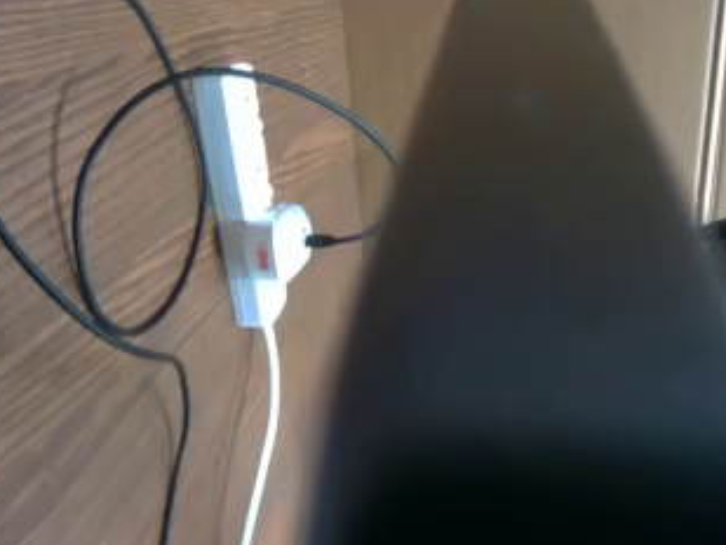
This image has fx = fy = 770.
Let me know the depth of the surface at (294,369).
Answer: 76.9 centimeters.
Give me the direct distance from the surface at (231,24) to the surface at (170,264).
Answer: 20.8 centimeters.
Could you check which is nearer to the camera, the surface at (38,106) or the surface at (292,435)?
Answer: The surface at (38,106).
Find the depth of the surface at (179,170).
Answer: 54.0 centimeters.
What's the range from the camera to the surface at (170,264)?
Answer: 53.1 centimeters.
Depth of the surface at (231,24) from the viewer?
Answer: 61.6 centimeters.
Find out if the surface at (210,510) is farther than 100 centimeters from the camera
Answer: No.
